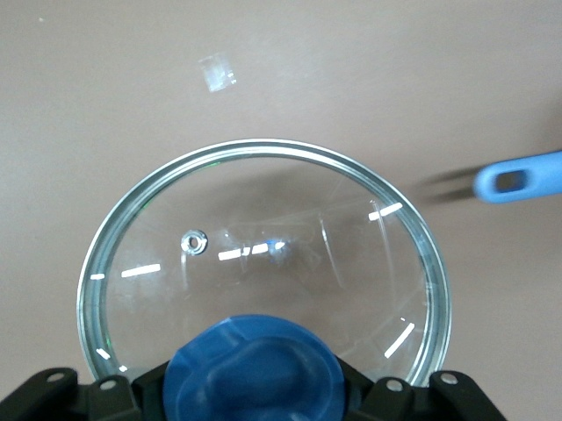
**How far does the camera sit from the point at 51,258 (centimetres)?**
35.2cm.

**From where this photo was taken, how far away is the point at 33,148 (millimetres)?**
324mm.

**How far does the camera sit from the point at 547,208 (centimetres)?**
33.6cm.

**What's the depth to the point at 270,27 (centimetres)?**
29.6cm.

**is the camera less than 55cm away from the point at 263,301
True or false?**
True.

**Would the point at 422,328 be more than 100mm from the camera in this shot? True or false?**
True.

